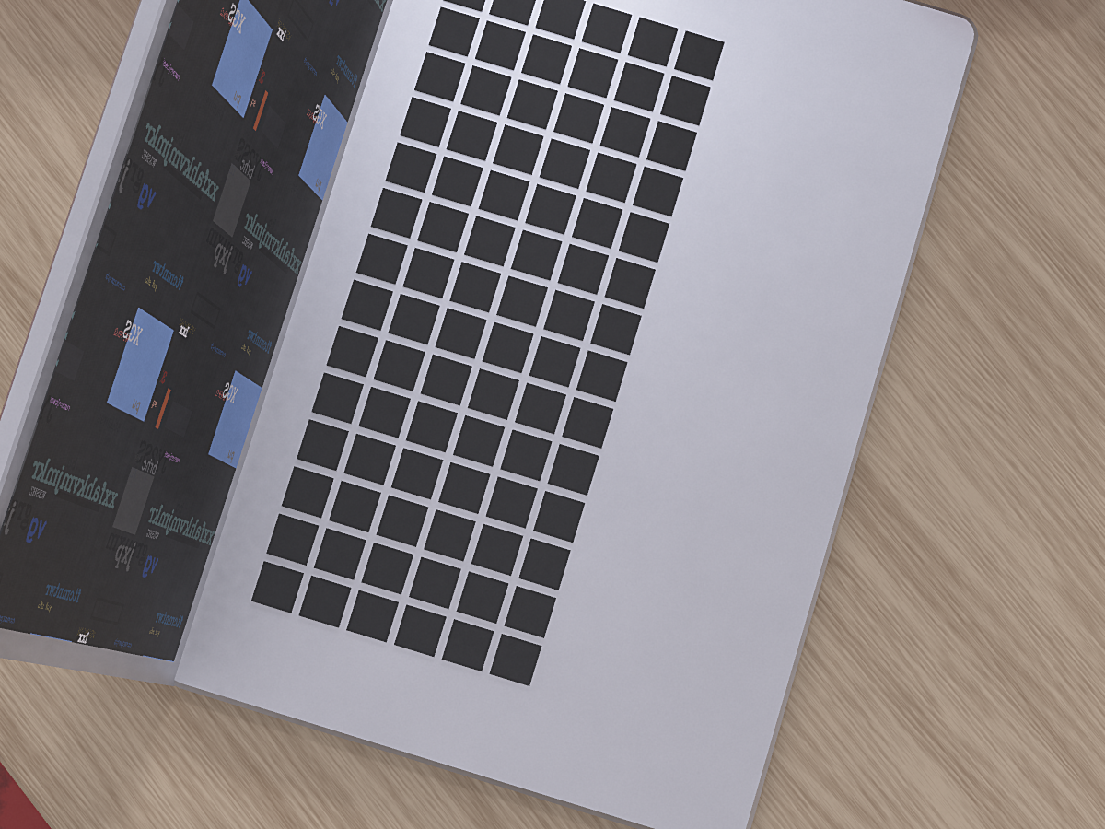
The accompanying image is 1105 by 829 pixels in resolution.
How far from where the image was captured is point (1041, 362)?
89.2cm

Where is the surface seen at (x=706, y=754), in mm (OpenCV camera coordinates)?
(58, 129, 861)

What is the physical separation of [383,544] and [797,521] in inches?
6.27

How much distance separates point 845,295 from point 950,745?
0.585ft

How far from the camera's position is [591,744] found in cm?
86.1

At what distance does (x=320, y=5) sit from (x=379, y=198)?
95 mm

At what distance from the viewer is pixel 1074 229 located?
0.90m

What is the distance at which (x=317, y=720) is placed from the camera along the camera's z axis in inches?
33.90

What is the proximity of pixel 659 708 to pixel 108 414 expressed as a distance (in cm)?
25.4

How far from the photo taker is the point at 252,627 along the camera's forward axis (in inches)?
34.06

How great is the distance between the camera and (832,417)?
87.7cm

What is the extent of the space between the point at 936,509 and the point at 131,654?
0.31 m

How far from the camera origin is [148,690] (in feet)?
2.87

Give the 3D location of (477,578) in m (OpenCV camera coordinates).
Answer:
(-0.029, 0.063, 0.867)

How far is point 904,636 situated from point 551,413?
0.531ft

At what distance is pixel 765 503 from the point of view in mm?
873

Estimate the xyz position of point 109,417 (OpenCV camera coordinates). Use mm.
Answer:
(-142, 1, 729)

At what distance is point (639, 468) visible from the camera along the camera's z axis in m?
0.87
